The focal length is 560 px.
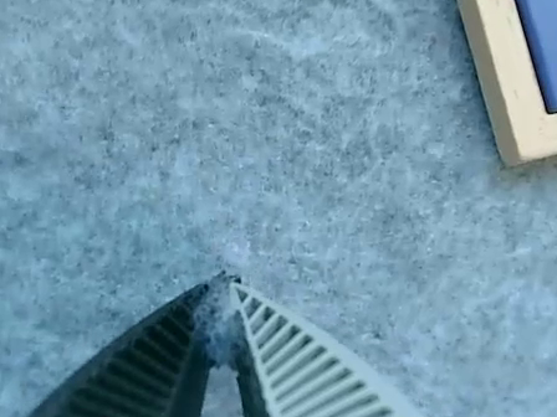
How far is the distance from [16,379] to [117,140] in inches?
2.35

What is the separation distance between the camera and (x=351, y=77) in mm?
138

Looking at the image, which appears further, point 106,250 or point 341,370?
point 106,250

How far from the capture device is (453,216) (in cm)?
13.8

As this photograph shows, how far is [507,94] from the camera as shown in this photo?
135 millimetres

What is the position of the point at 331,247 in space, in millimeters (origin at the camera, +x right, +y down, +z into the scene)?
(13, 9, 136)

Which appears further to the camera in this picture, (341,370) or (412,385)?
(412,385)

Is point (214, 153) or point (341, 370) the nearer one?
point (341, 370)

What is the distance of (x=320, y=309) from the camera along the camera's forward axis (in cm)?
13.5

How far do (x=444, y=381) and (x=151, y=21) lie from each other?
0.11 m

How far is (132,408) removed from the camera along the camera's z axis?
0.290 ft

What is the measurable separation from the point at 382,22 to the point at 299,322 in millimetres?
78

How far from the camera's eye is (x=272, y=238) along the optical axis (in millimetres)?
135

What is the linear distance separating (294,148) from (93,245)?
0.05 meters

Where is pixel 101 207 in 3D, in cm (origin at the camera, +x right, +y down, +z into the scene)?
(-4.2, 0.0, 13.2)

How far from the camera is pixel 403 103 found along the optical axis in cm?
13.9

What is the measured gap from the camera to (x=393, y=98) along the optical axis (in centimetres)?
13.9

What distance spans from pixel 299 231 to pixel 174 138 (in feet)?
0.12

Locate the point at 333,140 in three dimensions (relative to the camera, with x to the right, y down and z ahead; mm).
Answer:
(13, -17, 137)

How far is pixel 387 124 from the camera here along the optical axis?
0.14m
